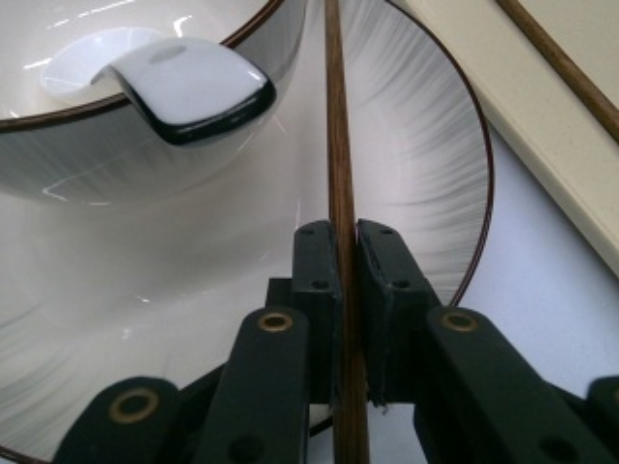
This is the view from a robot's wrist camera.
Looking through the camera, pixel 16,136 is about 0.08m away.
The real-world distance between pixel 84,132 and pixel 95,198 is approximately 0.03m.
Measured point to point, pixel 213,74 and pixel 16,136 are 0.04m apart.
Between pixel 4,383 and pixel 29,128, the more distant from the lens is pixel 4,383.
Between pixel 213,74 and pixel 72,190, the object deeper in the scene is pixel 72,190.
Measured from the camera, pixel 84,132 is 0.08m away.
